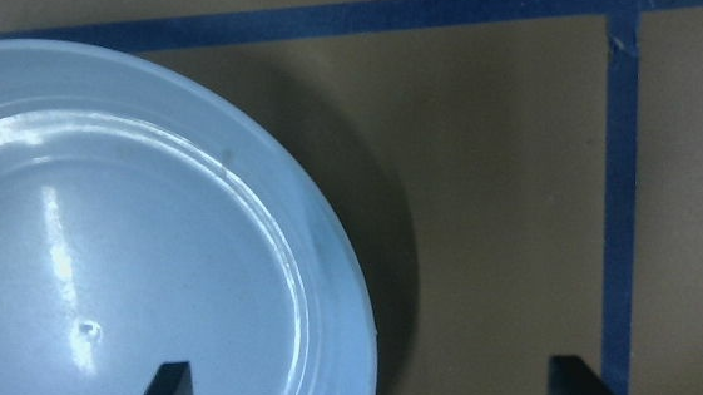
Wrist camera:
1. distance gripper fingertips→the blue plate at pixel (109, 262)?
Something like 3.8 in.
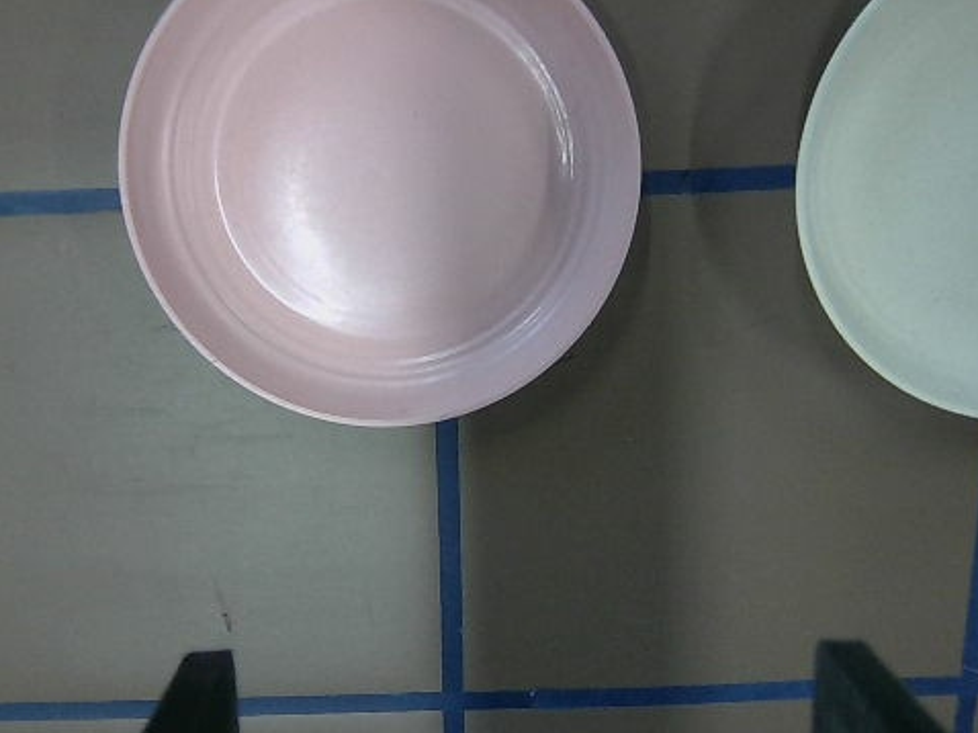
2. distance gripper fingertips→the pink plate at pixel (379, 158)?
Something like 10.4 in.
